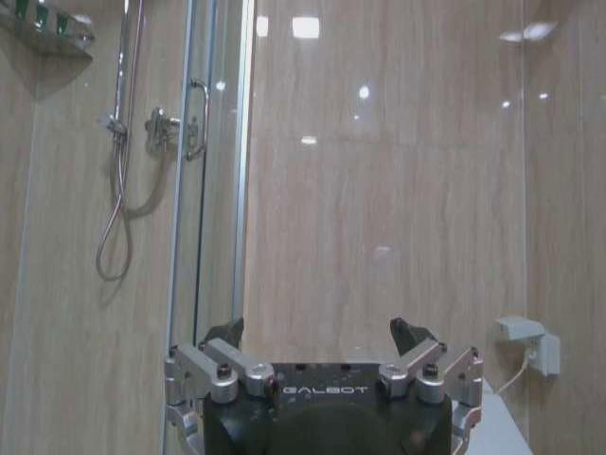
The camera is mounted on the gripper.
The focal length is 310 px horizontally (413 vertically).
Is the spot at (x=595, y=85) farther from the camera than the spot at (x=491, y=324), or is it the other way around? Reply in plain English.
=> For the spot at (x=595, y=85) versus the spot at (x=491, y=324), the deeper object is the spot at (x=491, y=324).
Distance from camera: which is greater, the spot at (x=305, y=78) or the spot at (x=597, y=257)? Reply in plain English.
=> Out of the spot at (x=305, y=78) and the spot at (x=597, y=257), the one further from the camera is the spot at (x=305, y=78).
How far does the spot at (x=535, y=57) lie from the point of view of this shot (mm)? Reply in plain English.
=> The spot at (x=535, y=57) lies at roughly 1064 mm from the camera.
